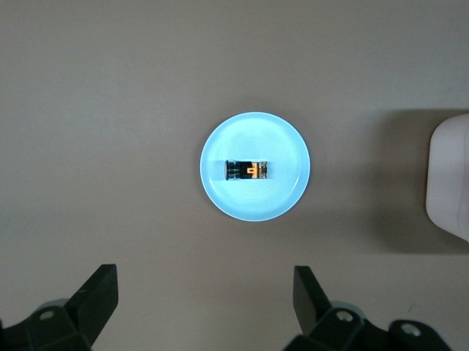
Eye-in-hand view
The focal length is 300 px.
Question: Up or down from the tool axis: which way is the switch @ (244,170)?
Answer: Up.

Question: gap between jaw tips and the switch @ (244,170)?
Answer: 328 mm.

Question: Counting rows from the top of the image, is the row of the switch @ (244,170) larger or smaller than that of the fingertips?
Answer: Smaller.

